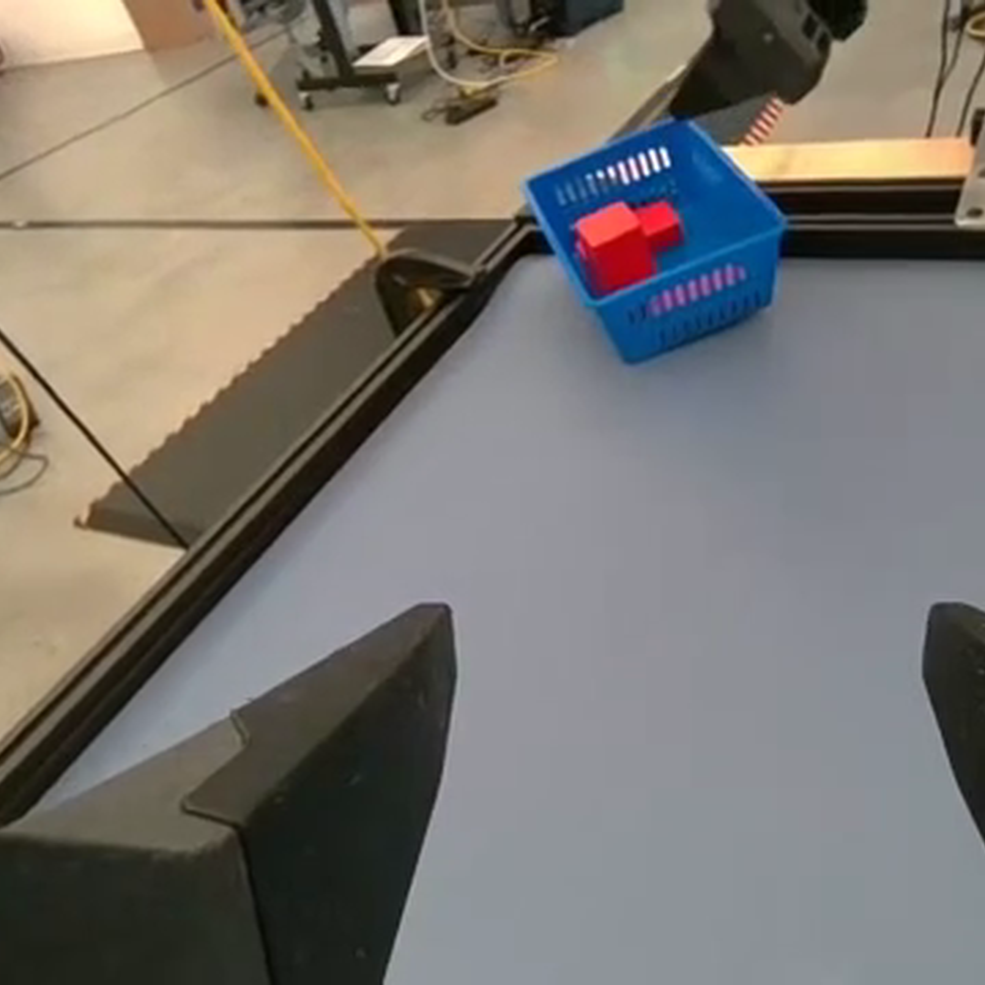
how far should the hand go to the side and up or down to be in front of the basket at pixel (x=715, y=283)
A. right 4.5 centimeters / up 0.3 centimeters B. left 4.5 centimeters / up 0.3 centimeters
A
Along the approach axis only, how far from the fingertips to the basket at pixel (x=715, y=283)?
A. 157.5 centimeters B. 38.6 centimeters C. 78.0 centimeters
B
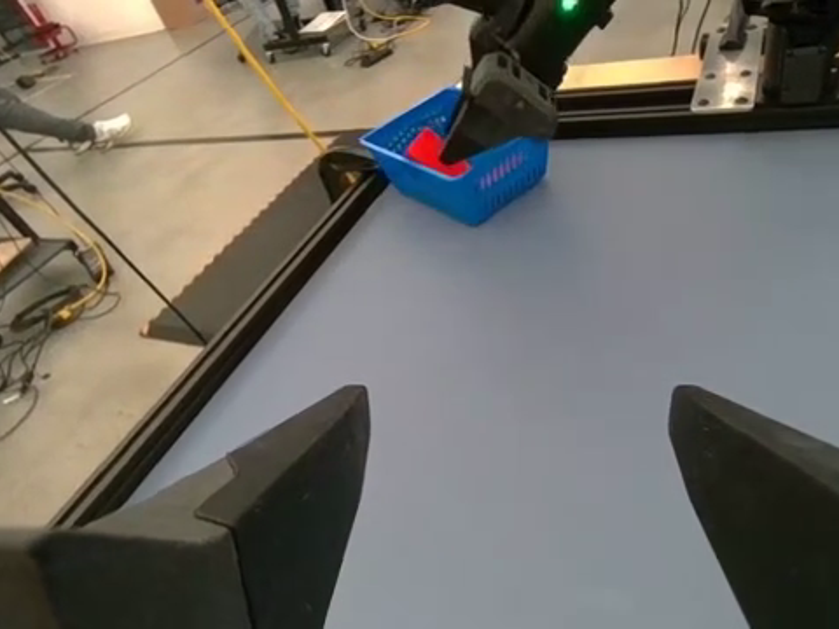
Along the approach axis only, how far from the fingertips to the basket at pixel (x=471, y=194)?
A. 36.3 centimeters B. 78.1 centimeters
A
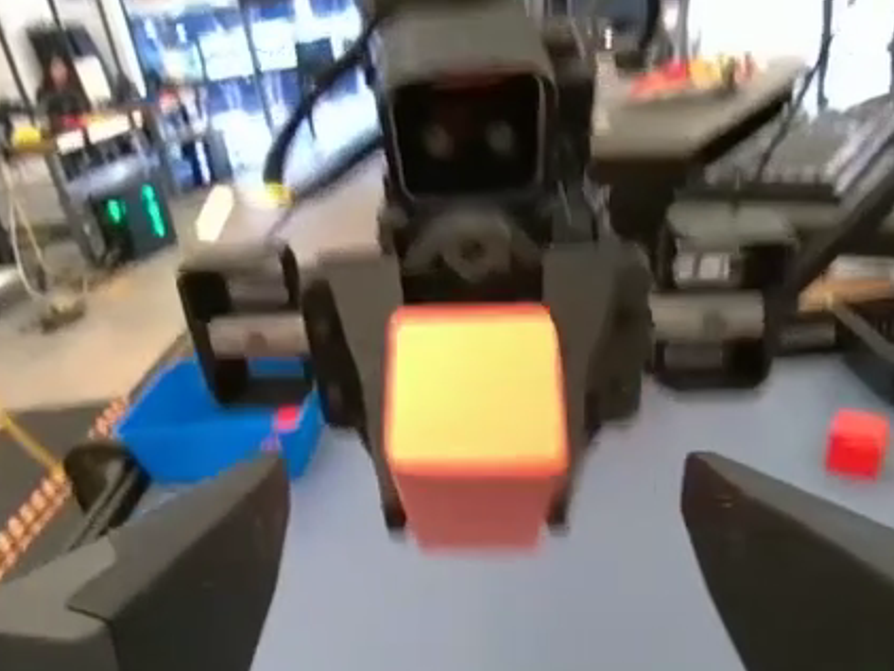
Along the approach axis only, how far from the fingertips to the red block at pixel (x=861, y=429)?
A. 64.1 centimeters B. 134.8 centimeters C. 30.5 centimeters D. 283.5 centimeters
C
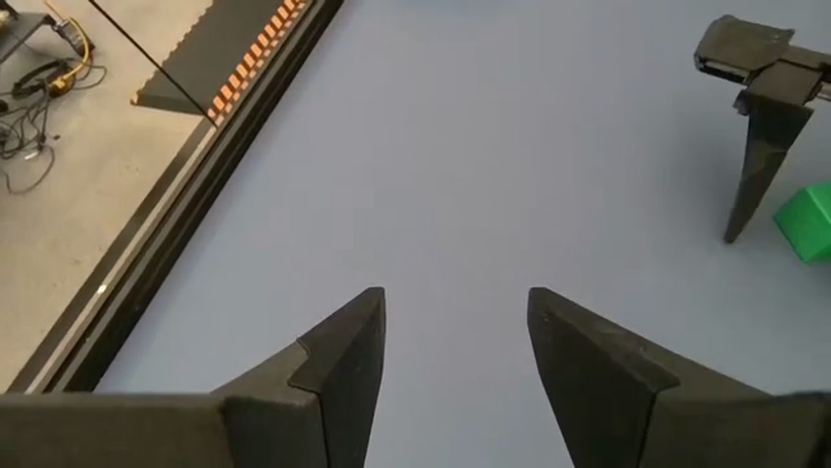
Along the approach axis only, how far from the fingertips to the small green cube at pixel (x=803, y=216)?
A. 11.0 centimeters B. 5.8 centimeters
A
